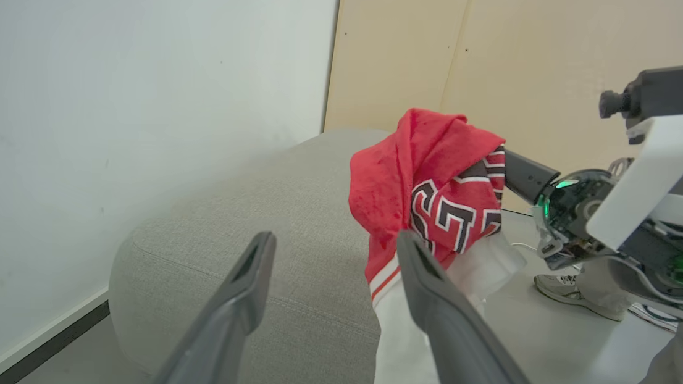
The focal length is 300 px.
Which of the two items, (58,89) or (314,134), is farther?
(314,134)

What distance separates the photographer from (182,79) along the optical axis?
72.2 cm

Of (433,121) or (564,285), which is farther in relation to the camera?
(564,285)

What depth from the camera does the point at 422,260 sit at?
0.092 m

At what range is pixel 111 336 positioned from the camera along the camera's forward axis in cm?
59.5

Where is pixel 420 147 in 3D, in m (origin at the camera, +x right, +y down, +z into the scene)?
(0.058, -0.032, 0.225)

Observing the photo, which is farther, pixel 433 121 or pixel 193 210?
pixel 193 210

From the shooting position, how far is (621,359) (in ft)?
2.446

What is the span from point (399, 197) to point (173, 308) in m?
0.347

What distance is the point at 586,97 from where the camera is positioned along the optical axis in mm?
1267

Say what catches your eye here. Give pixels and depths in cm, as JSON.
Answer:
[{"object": "beige panel", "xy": [401, 49], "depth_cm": 136.5}]

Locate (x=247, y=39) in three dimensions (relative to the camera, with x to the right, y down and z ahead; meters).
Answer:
(-0.280, -0.455, 0.918)

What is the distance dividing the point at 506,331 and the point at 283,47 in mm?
1159

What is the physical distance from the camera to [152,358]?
421 mm

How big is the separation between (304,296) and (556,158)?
4.771ft

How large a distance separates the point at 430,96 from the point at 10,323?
150.7cm

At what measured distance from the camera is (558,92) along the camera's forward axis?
1.295 m

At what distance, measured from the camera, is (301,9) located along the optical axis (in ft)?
3.839
